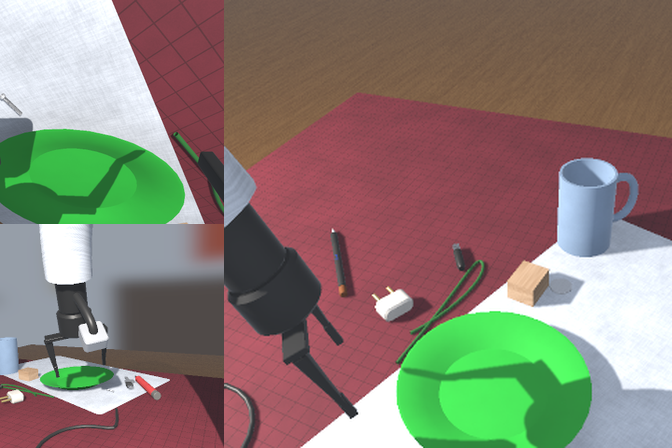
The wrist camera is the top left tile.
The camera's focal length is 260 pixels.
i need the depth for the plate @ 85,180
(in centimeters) around 24.8 cm
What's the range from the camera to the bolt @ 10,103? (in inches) around 7.3 in
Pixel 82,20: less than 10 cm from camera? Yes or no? no
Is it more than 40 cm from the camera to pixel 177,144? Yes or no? no
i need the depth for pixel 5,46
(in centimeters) around 15.6 cm
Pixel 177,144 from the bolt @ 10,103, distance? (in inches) around 5.2 in
